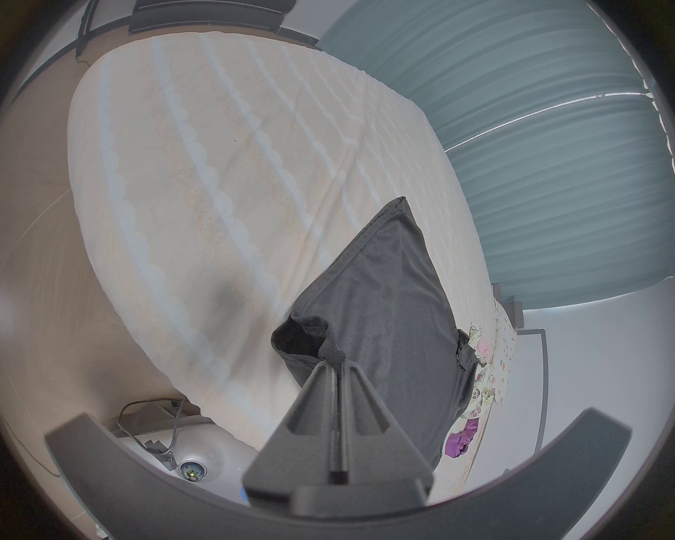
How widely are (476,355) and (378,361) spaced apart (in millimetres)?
525

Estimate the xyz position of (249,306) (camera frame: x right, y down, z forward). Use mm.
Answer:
(-73, 30, 143)

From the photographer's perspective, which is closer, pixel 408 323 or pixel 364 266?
pixel 364 266

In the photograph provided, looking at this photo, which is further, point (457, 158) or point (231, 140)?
point (457, 158)

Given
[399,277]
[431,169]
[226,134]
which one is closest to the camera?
[226,134]

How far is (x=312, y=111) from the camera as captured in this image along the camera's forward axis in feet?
0.750

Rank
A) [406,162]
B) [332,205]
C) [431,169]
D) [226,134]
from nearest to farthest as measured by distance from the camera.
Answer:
[226,134]
[332,205]
[406,162]
[431,169]

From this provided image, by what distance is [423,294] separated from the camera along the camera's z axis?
0.322m

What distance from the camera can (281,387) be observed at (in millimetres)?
145

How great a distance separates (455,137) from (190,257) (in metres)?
1.702

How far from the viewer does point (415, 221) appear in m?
0.369

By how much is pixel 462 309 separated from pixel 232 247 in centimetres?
64.8

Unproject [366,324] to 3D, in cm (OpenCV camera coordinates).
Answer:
(3.7, 6.6, 21.9)

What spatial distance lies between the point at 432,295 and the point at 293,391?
0.315m

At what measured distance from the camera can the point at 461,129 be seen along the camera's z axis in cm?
98.8

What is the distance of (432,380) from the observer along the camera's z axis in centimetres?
31.9

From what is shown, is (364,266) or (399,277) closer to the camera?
(364,266)

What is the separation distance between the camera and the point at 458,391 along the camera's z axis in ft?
1.338

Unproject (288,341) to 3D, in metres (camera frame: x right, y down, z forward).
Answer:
(-0.042, 0.062, 0.151)

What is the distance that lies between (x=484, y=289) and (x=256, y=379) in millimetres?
1206

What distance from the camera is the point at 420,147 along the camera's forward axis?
0.560 meters

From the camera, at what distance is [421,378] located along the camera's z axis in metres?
0.290

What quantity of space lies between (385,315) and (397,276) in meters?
0.065
